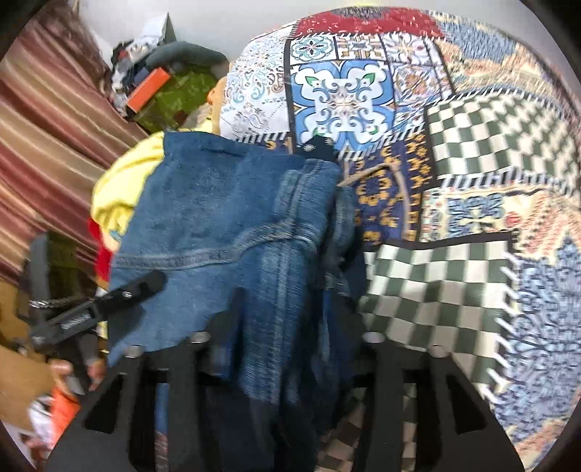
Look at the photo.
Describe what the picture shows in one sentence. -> A black gripper reaches toward a bundled piece of blue denim lying on a patchwork-patterned cloth, with yellow fabric and other clutter behind it.
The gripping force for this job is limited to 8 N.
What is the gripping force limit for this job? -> 8 N
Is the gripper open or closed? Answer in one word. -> Open
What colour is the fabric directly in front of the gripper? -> Denim blue
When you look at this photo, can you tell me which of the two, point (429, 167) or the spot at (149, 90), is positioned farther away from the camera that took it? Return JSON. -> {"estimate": "spot at (149, 90)"}
